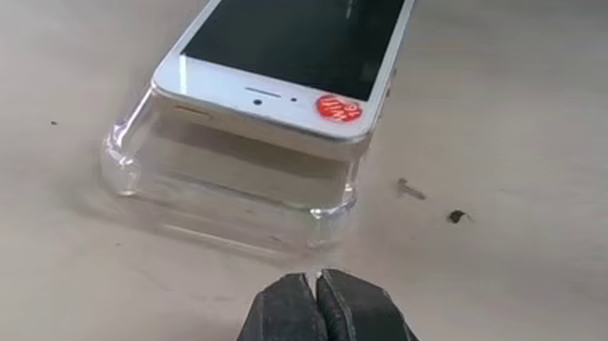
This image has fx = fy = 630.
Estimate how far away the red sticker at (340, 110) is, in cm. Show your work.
Real span ≈ 1.0 cm
Endpoints: (318, 103), (359, 116)
Span in pixels = √((359 − 318)² + (116 − 103)²) = 43 px
Distance = focal length × real span / span in pixels = 630 × 1.0 / 43 = 14.7 cm
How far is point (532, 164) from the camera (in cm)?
16.1
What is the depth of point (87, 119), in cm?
15.5
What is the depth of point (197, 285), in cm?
12.5
